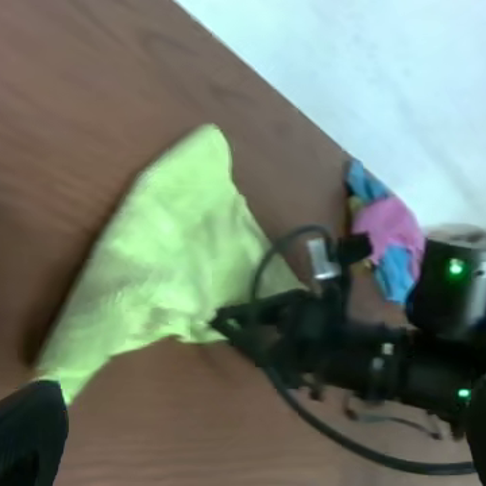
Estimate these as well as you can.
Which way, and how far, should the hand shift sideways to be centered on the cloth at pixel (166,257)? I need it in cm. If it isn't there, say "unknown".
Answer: Left by 6.9 cm
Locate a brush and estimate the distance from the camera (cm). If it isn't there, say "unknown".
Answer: unknown
